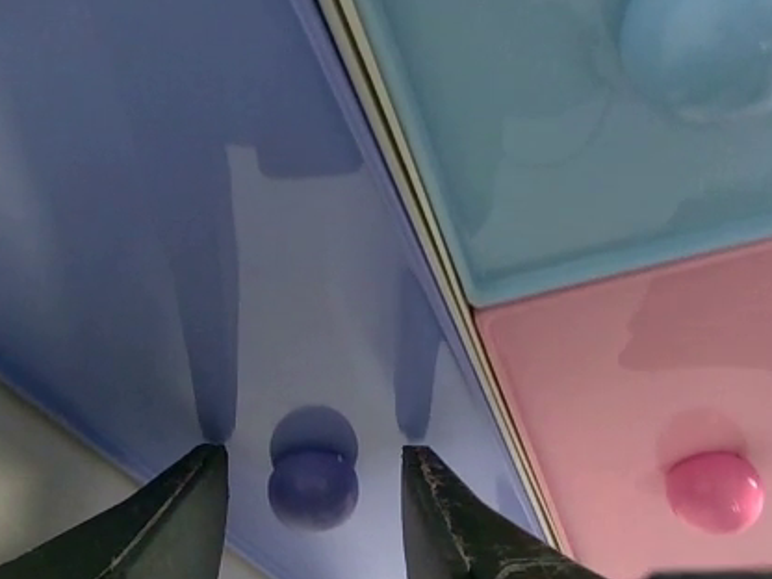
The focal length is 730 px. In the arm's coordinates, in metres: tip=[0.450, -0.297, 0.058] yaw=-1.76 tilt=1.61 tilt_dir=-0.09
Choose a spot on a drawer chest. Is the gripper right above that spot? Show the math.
Drawer chest: at (36, 186)
Spot straight below the gripper: (310, 460)
Offset right in the image ≈ -0.076 m
Offset up in the image ≈ -0.009 m, after correcting for the viewing angle (in raw pixels, the point is above the landing spot)
Image right, in the arm's axes = (cos(yaw), sin(yaw)) = (cos(-1.76), sin(-1.76)) = (-0.188, -0.982)
Image up, in the arm's axes = (-sin(yaw), cos(yaw)) = (0.982, -0.188)
Move = offset right × image right + offset up × image up = -0.076 × (-0.188, -0.982) + (-0.009) × (0.982, -0.188) = (0.005, 0.076) m
Goal = tip + move = (0.450, -0.297) + (0.005, 0.076) = (0.455, -0.221) m
Length of the move = √(0.005² + 0.076²) = 0.076 m
Lined up (within 0.02 m)? 0.076 ≥ 0.02, so no
